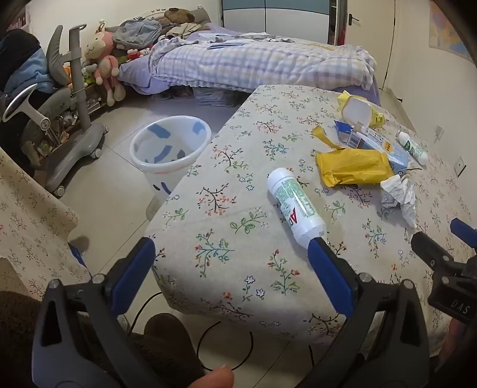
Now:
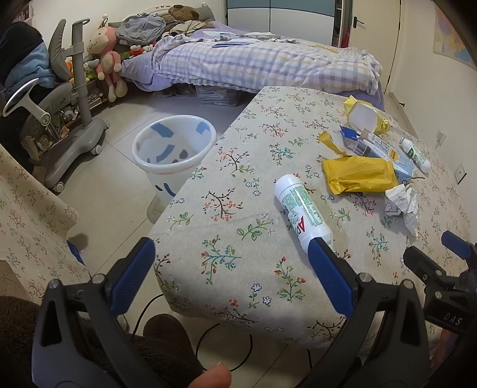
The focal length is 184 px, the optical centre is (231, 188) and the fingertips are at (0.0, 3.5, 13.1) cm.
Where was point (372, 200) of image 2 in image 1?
[368, 192]
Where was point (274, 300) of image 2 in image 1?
[268, 293]
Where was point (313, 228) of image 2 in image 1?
[305, 219]
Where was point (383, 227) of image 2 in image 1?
[380, 219]
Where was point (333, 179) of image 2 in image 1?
[326, 172]
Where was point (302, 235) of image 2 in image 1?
[294, 226]
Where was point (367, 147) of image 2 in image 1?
[360, 140]
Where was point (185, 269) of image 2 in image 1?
[179, 263]
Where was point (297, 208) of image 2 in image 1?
[289, 200]
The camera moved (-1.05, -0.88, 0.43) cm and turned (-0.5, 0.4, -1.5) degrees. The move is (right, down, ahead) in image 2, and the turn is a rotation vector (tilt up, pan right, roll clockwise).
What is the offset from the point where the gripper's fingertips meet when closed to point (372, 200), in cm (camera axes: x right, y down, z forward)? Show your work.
In image 1: (368, 192)
Lens distortion: too large to triangulate
Depth ≈ 23.0 cm
Right of the camera ≈ 22.7 cm
Down from the camera ≈ 2.0 cm
From the fingertips = (right, down, depth) - fingertips = (22.7, 2.0, 23.0) - (0.0, 3.5, 13.1) = (22.7, -1.5, 9.9) cm
If I closed now, would that point be between the fingertips? no
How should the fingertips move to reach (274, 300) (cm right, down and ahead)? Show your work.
In image 1: (268, 293)
Lens distortion: too large to triangulate
Depth ≈ 15.9 cm
Right of the camera ≈ 4.4 cm
Down from the camera ≈ 11.6 cm
From the fingertips = (right, down, depth) - fingertips = (4.4, 11.6, 15.9) - (0.0, 3.5, 13.1) = (4.4, 8.1, 2.8) cm
If I closed now, would that point be between the fingertips? no
